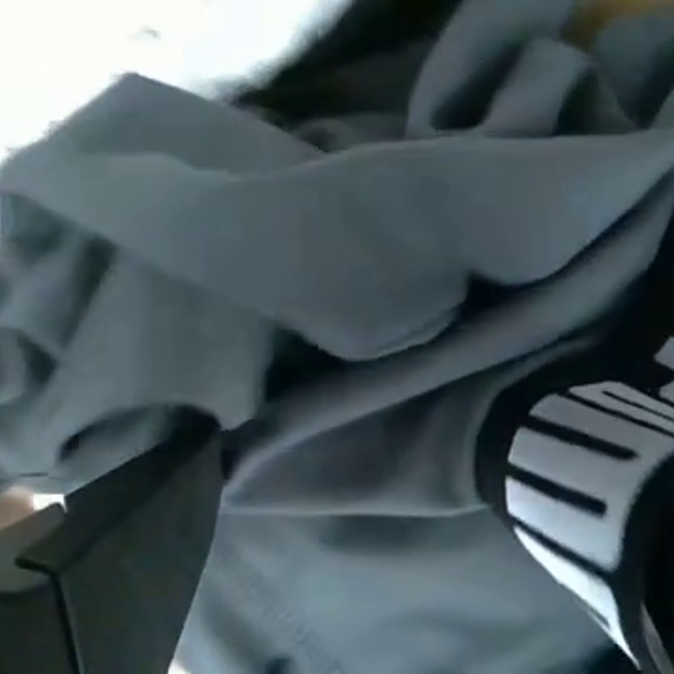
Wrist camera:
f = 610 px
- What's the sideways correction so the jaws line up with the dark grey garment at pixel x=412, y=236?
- 2 mm left
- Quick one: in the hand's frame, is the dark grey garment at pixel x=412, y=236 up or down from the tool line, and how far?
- 37 mm up
